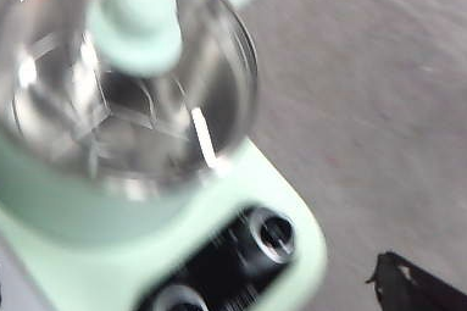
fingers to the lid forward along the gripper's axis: 15.8 cm
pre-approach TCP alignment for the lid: left 3.8 cm, up 1.4 cm
